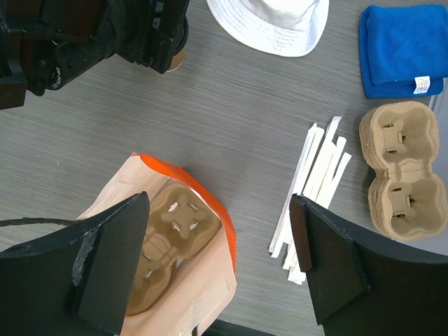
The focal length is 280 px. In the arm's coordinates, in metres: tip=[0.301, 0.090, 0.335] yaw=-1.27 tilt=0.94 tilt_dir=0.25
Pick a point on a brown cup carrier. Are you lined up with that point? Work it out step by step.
Brown cup carrier: at (171, 239)
Going straight down, the gripper lands at: (210, 191)
Error right in the image ≈ -0.062 m
Error up in the image ≈ -0.077 m
Image right, in the arm's axes = (cos(yaw), sin(yaw)) = (cos(-1.27), sin(-1.27)) = (0.296, -0.955)
Image up, in the arm's axes = (-sin(yaw), cos(yaw)) = (0.955, 0.296)
Move = error right * image right + error up * image up = -0.062 * (0.296, -0.955) + (-0.077) * (0.955, 0.296) = (-0.092, 0.036) m
Target = tip + move = (0.301, 0.090) + (-0.092, 0.036) = (0.209, 0.126) m
Distance to move = sqrt((-0.092)^2 + 0.036^2) = 0.099 m
Lined up (within 0.02 m)? 0.099 >= 0.02, so no
